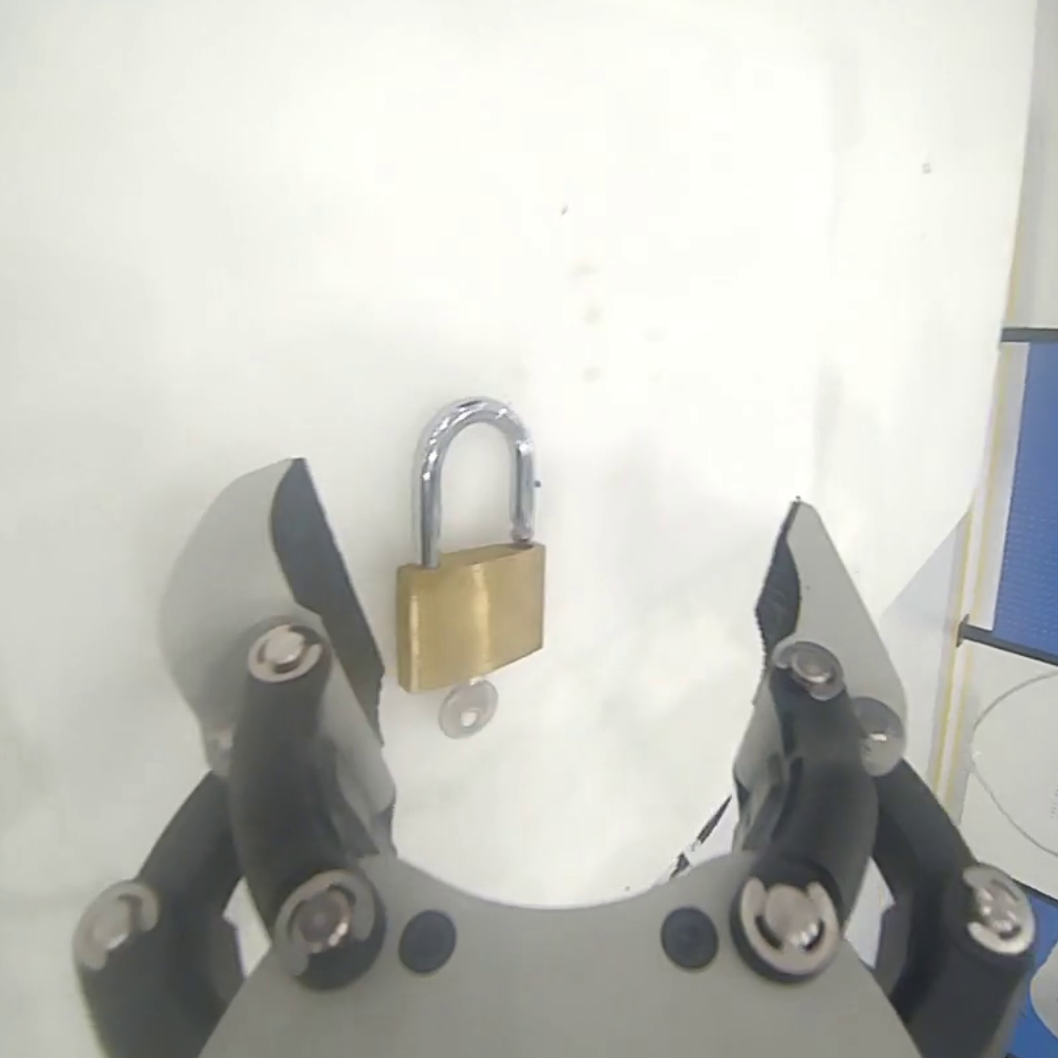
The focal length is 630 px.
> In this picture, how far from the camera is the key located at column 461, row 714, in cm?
19.3 centimetres, roughly.
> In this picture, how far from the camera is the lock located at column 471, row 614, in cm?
17.0 centimetres, roughly.
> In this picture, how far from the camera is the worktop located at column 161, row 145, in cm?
11.0 centimetres, roughly.
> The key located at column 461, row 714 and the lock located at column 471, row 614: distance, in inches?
Looks like 1.7 inches.
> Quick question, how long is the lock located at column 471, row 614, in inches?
3.1 inches.
